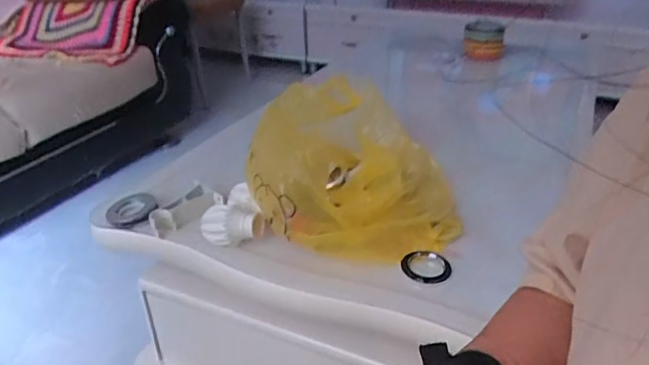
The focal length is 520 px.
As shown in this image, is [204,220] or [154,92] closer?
[204,220]

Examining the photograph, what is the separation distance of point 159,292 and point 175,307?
0.120 feet

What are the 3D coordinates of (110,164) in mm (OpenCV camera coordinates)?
(-758, -63, 1838)

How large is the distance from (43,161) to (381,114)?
48.20 inches

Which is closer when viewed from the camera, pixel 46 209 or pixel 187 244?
pixel 187 244

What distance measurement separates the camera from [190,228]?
2.579ft

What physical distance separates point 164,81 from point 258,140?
4.894ft

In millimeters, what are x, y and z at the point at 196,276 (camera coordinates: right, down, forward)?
(-193, 142, 782)

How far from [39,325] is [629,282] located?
4.932ft

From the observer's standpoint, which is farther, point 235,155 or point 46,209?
point 46,209

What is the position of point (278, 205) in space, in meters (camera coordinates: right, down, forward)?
(-0.058, 0.029, 0.664)

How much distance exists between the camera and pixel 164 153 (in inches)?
75.23

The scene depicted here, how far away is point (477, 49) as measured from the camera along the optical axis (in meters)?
1.583

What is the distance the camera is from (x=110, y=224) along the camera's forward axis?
777 millimetres

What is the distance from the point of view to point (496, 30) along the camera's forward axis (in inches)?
62.61

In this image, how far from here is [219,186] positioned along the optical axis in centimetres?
126.8

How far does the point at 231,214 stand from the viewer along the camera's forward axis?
71.2 cm

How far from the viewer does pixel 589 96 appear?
2.165 meters

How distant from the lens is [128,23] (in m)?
1.809

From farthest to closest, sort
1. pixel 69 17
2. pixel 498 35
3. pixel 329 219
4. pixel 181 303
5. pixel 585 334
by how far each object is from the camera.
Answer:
1. pixel 69 17
2. pixel 498 35
3. pixel 181 303
4. pixel 329 219
5. pixel 585 334

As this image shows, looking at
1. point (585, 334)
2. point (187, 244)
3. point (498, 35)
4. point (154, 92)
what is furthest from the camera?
point (154, 92)

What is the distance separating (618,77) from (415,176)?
182.4 centimetres

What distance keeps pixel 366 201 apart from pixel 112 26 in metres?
1.527
